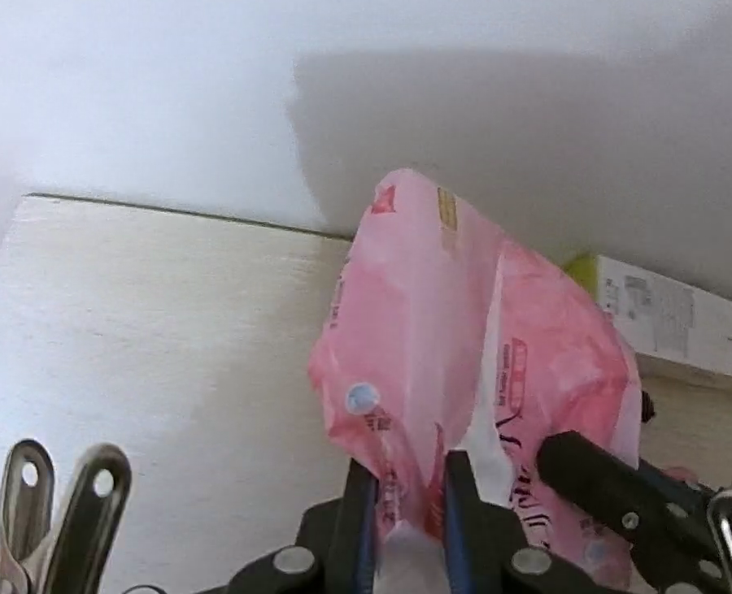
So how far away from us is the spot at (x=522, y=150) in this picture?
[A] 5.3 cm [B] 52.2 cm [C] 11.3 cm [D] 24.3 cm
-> [D] 24.3 cm
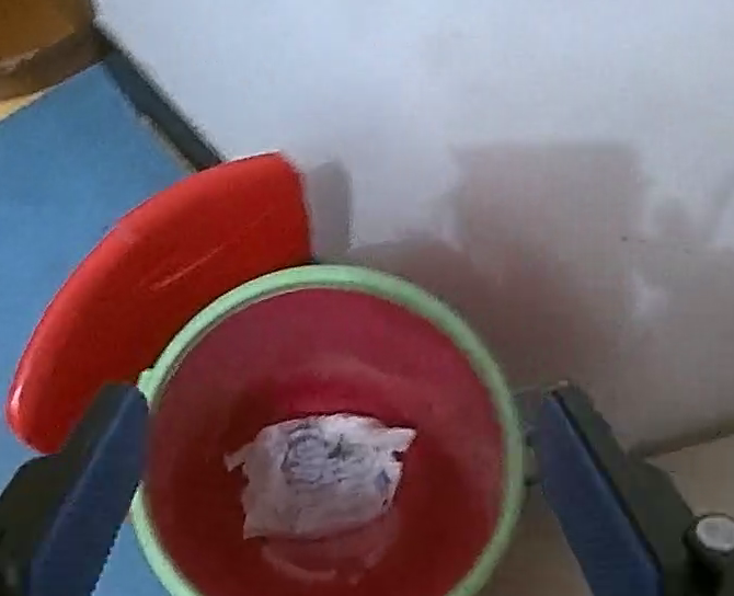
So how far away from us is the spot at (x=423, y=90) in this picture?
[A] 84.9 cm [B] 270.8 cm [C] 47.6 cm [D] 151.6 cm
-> [C] 47.6 cm
